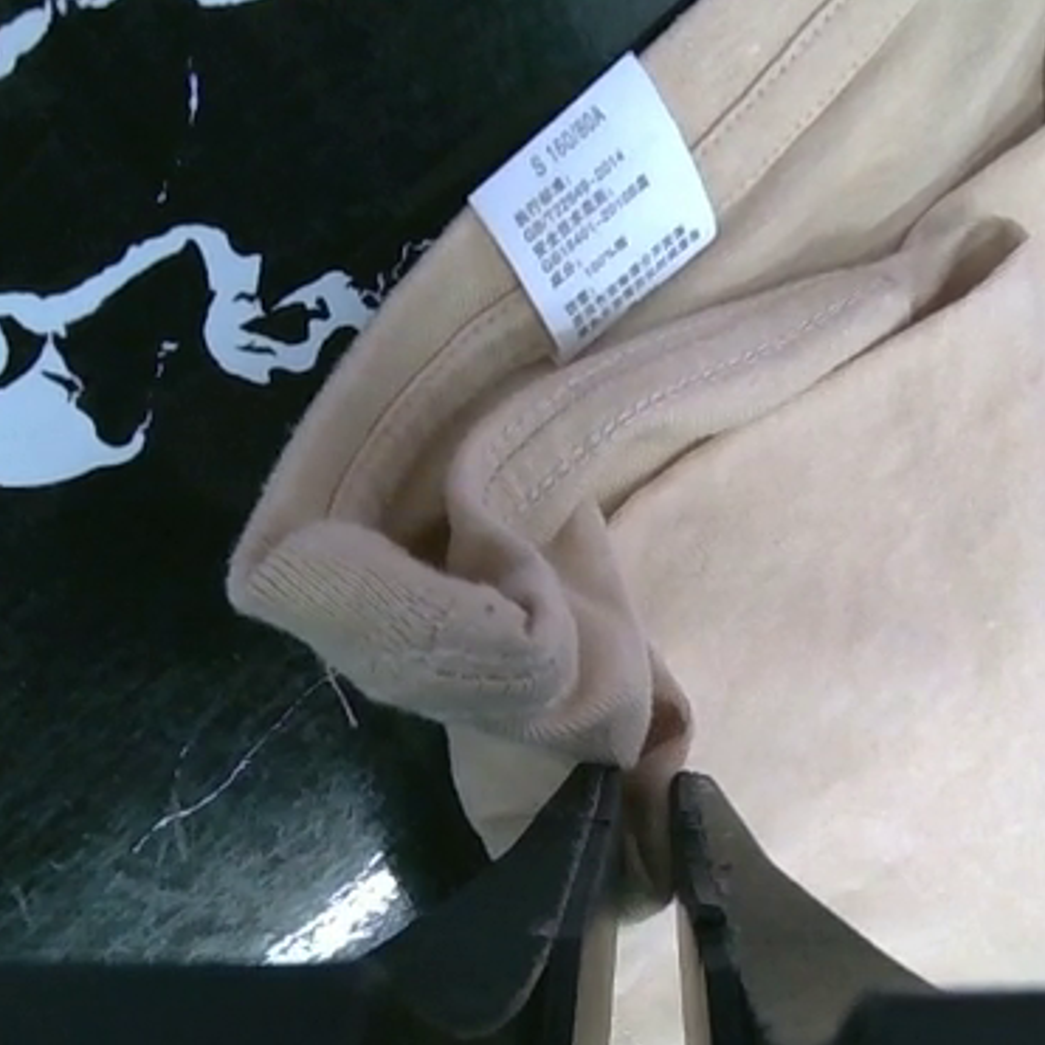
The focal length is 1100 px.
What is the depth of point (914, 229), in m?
0.178
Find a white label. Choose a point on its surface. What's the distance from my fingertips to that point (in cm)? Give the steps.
Where the fingertips would meet: at (646, 798), depth ≈ 14.9 cm
White label: at (595, 201), depth ≈ 14.8 cm
Ahead = object depth − fingertip depth = 14.8 − 14.9 = -0.1 cm
Right of the fingertips ≈ -0.7 cm
Down from the fingertips ≈ -8.1 cm
Total distance = √(ahead² + right² + down²) = √((-0.1)² + (-0.7)² + (-8.1)²) = 8.1 cm
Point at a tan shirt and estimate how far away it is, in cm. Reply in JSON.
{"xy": [1023, 533], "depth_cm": 20.0}
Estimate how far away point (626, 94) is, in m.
0.149
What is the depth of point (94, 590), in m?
0.139
